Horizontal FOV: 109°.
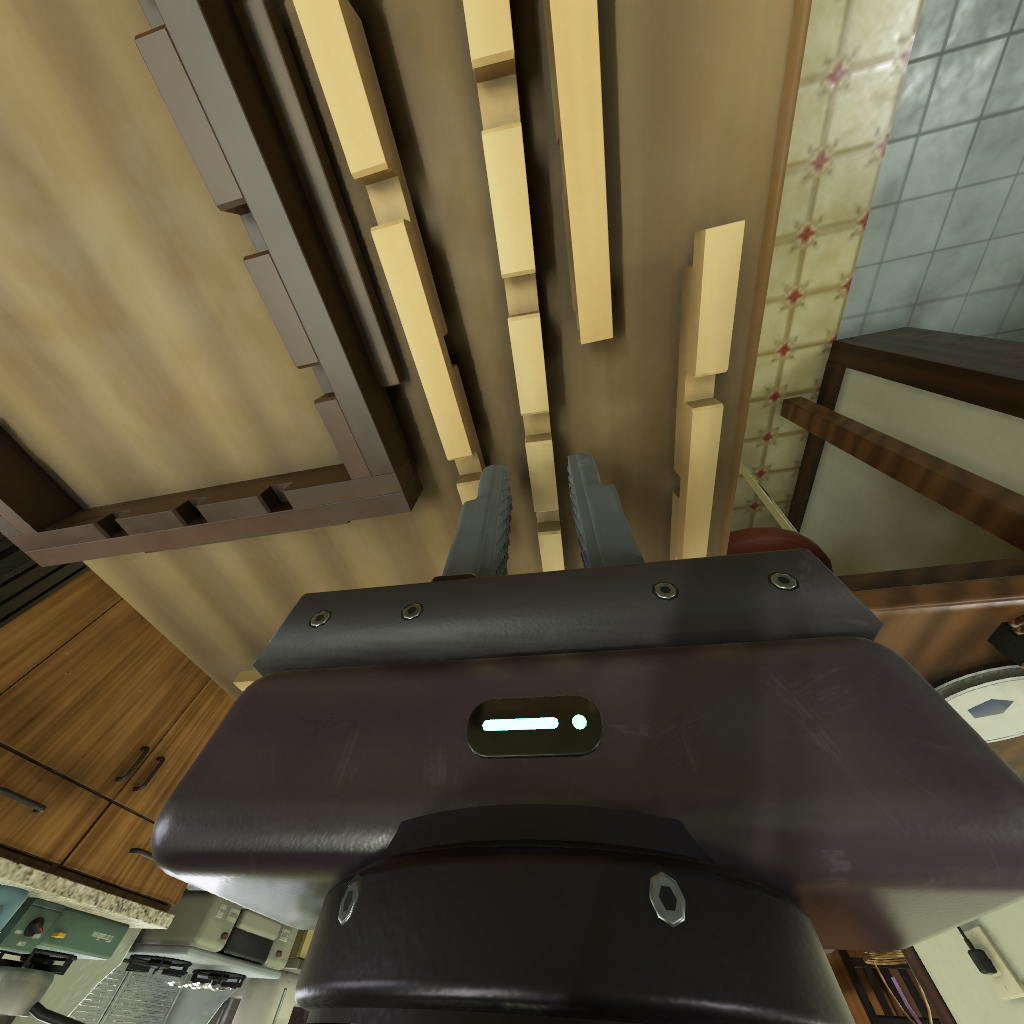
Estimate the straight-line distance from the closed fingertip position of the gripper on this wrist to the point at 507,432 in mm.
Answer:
33

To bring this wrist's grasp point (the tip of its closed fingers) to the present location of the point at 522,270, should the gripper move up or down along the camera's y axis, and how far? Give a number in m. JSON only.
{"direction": "up", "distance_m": 0.069}

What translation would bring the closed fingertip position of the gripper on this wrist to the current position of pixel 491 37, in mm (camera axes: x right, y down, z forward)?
(-18, -113, -66)

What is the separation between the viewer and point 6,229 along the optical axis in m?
0.14

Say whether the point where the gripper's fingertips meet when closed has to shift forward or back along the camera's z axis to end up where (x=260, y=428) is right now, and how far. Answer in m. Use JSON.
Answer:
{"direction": "forward", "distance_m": 0.021}

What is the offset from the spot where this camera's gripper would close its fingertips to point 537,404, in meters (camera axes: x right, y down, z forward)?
(-0.001, -0.030, -0.012)

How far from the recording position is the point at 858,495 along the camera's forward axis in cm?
86.1

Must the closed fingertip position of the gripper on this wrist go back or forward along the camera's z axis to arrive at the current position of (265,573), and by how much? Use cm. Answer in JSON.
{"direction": "forward", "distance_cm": 7.7}

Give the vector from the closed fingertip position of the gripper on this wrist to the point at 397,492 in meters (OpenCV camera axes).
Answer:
(-0.067, 0.006, 0.010)

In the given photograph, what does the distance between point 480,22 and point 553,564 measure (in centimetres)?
19.2

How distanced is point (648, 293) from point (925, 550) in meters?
0.97

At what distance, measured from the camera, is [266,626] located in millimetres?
271

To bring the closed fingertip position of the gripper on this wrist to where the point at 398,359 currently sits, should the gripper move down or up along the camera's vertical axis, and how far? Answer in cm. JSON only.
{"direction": "up", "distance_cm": 5.4}

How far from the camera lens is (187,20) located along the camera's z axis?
95 mm

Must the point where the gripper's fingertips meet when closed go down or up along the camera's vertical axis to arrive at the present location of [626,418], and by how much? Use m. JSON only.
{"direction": "up", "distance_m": 0.030}

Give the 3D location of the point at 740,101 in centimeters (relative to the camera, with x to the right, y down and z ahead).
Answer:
(7.3, -13.1, 11.5)

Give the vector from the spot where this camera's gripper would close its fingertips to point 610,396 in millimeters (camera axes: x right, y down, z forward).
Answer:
(34, -39, 4)

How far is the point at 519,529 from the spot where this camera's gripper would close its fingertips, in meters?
0.06

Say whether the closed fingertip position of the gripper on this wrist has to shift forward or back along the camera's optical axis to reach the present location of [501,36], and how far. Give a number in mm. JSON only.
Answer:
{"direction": "back", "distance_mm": 66}

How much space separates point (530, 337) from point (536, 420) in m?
0.04
